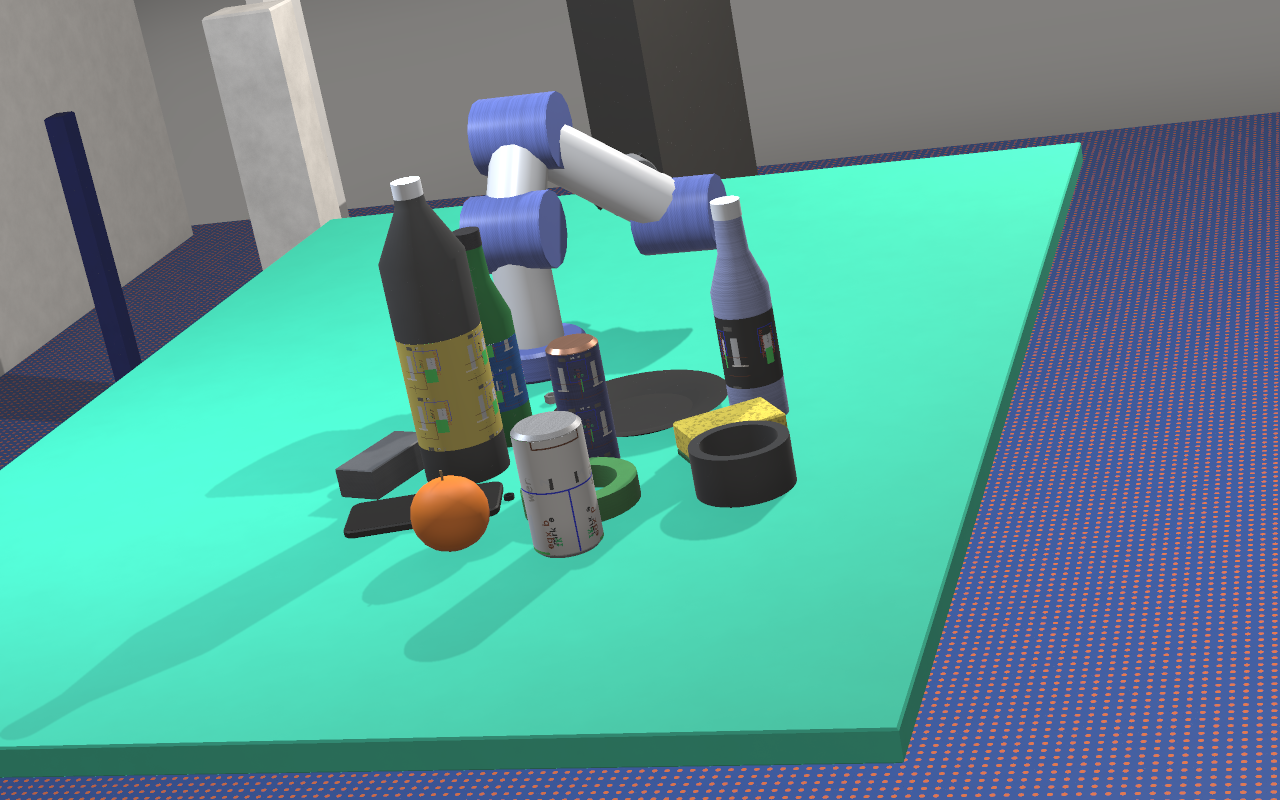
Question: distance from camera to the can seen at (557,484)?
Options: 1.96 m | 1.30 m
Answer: 1.96 m

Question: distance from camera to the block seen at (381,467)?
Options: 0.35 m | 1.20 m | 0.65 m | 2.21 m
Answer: 2.21 m

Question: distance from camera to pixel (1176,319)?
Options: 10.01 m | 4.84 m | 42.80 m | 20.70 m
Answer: 4.84 m

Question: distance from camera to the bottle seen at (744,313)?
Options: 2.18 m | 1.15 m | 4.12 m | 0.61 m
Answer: 2.18 m

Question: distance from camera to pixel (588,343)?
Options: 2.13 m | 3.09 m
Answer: 2.13 m

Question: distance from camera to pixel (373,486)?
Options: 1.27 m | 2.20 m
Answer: 2.20 m

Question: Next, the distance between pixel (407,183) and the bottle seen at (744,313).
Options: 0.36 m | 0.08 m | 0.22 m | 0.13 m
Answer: 0.36 m

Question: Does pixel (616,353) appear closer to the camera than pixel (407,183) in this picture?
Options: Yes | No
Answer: No

